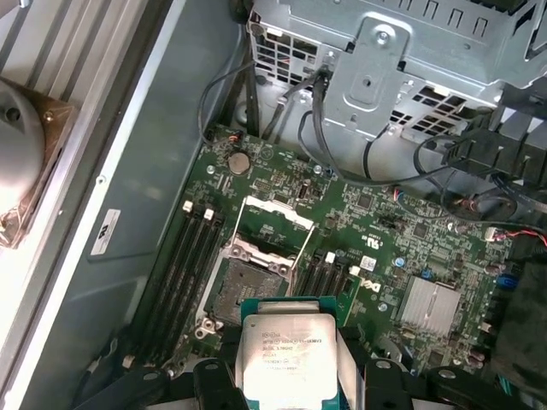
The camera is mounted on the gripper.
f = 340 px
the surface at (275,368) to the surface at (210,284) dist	17.9 cm
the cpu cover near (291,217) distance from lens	31.8 cm
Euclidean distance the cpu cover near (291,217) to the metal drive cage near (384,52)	15.5 cm
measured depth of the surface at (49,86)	35.4 cm
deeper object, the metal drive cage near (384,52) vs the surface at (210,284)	The surface at (210,284)
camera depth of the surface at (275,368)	14.4 cm
